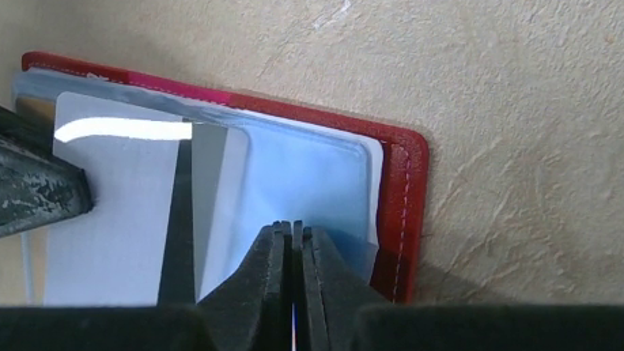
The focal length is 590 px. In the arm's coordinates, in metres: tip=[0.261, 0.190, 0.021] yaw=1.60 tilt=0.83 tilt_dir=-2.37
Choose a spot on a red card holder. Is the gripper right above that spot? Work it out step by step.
Red card holder: at (405, 146)
Where the gripper would land: (325, 233)
Offset right in the picture ≈ 0.023 m
Offset up in the picture ≈ 0.027 m
Picture right, in the arm's axes = (cos(yaw), sin(yaw)) = (cos(1.60), sin(1.60)) = (-0.029, 1.000)
Picture up, in the arm's axes = (-sin(yaw), cos(yaw)) = (-1.000, -0.029)
Move = offset right * picture right + offset up * picture up = 0.023 * (-0.029, 1.000) + 0.027 * (-1.000, -0.029) = (-0.028, 0.022) m
Goal = tip + move = (0.261, 0.190) + (-0.028, 0.022) = (0.233, 0.212) m
Length of the move = sqrt((-0.028)^2 + 0.022^2) = 0.036 m
Lined up (within 0.02 m)? 0.036 >= 0.02, so no
